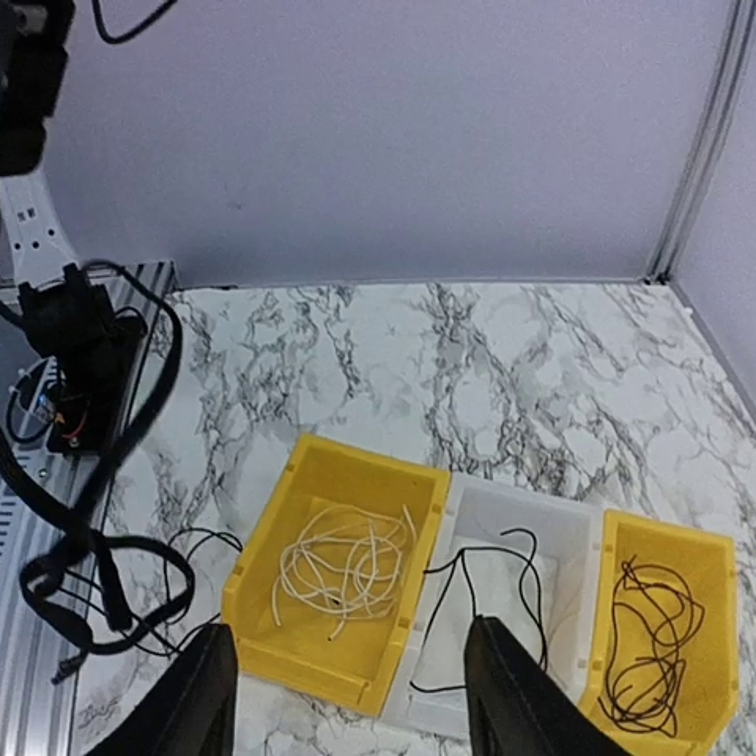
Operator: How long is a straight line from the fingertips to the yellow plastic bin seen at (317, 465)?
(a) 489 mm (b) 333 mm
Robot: (b) 333 mm
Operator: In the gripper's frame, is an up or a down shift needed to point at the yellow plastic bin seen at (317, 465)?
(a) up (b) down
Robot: (b) down
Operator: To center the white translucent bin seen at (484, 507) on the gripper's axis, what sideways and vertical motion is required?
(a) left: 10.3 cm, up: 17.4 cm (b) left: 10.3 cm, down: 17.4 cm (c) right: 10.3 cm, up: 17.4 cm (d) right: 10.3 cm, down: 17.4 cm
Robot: (d) right: 10.3 cm, down: 17.4 cm
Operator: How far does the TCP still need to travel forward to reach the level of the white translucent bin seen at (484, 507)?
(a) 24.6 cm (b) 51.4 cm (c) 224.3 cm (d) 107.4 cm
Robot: (a) 24.6 cm
